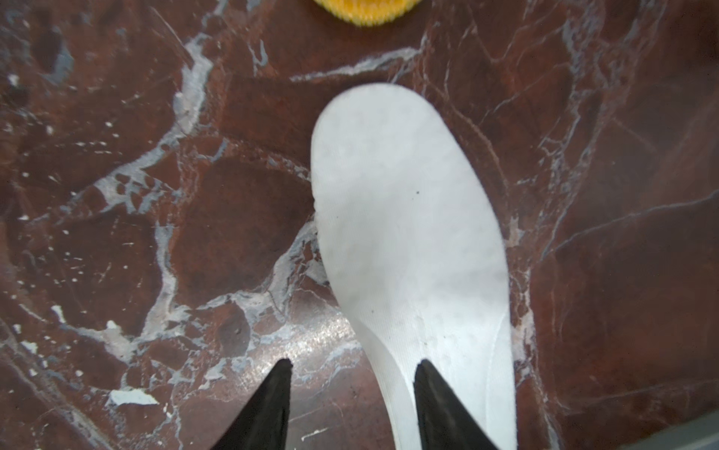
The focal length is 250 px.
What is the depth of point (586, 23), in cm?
10.7
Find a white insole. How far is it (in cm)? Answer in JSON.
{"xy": [407, 234], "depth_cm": 11.3}
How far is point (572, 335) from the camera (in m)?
0.128
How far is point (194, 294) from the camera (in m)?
0.132
